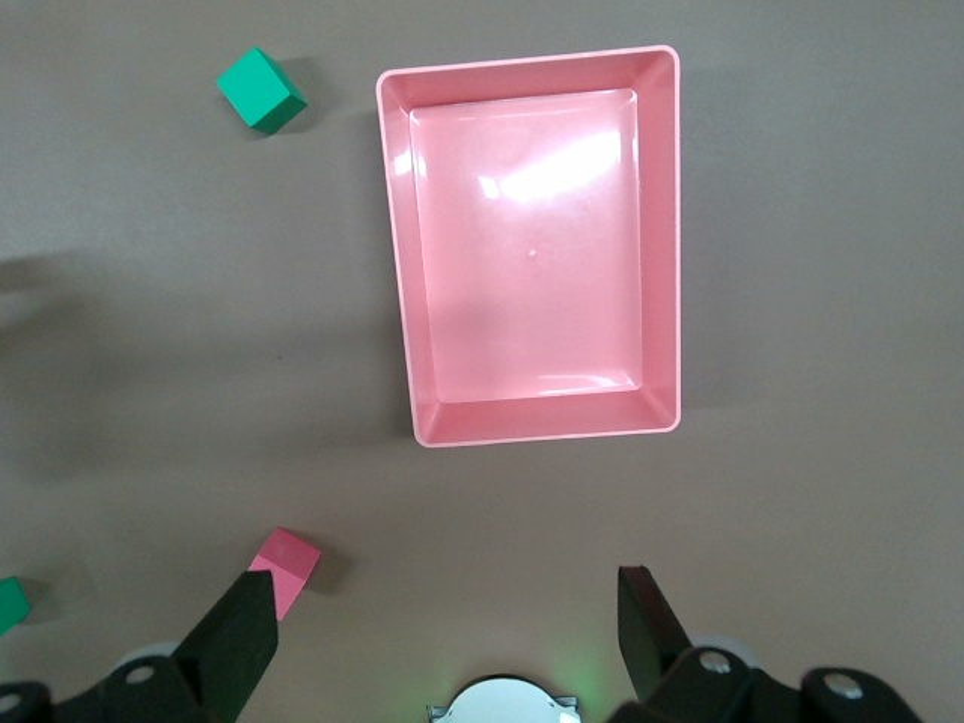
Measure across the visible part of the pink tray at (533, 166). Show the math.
Physical size ≈ 32.5 cm
Opposite edges: (526, 59), (560, 438)
Size in pixels = √((560 - 526)² + (438 - 59)²) = 381 px
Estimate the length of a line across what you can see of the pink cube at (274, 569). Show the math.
Physical size ≈ 5.9 cm
Opposite edges: (255, 557), (302, 587)
Size in pixels = √((302 - 255)² + (587 - 557)²) = 56 px
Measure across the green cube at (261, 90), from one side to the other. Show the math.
Physical size ≈ 5.2 cm
Opposite edges: (237, 110), (283, 74)
Size in pixels = √((283 - 237)² + (110 - 74)²) = 58 px
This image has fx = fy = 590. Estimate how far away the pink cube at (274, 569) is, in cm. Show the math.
Distance = focal length × physical size / size in pixels = 590 × 5.9 / 56 = 62.2 cm
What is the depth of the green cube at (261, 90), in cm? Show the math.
Distance = focal length × physical size / size in pixels = 590 × 5.2 / 58 = 52.9 cm
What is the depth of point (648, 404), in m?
0.574
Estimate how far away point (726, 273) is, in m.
0.584
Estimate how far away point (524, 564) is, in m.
0.671
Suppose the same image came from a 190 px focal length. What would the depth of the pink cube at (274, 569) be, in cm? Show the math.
Distance = focal length × physical size / size in pixels = 190 × 5.9 / 56 = 20.0 cm
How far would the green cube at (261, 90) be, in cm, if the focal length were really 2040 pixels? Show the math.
Distance = focal length × physical size / size in pixels = 2040 × 5.2 / 58 = 182.9 cm
